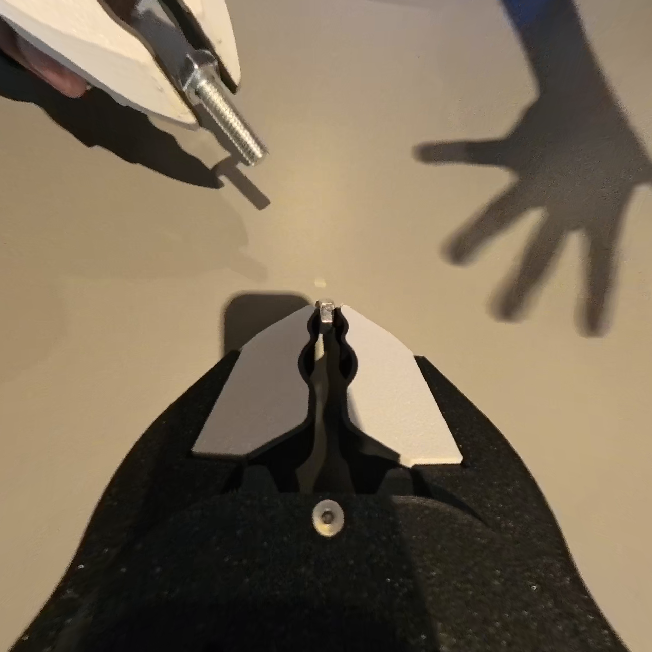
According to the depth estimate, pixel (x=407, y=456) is 6cm from the camera.
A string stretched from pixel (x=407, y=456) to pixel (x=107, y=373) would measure 14cm.
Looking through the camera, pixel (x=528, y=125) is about 20cm away.
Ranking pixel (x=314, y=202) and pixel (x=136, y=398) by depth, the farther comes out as pixel (x=314, y=202).
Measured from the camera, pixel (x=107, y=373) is 13cm away.
